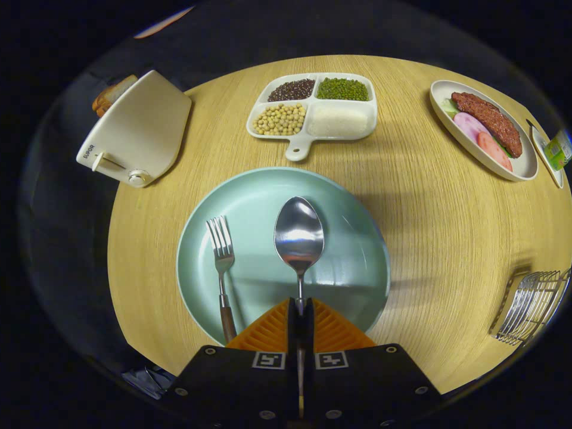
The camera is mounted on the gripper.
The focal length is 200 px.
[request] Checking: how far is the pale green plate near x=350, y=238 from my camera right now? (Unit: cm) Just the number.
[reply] 16.3
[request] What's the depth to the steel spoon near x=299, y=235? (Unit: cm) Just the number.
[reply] 16.1
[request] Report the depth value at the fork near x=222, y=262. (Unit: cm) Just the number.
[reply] 19.3
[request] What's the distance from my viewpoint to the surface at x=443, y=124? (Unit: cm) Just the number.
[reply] 16.2
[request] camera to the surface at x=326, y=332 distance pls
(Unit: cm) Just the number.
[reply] 8.6
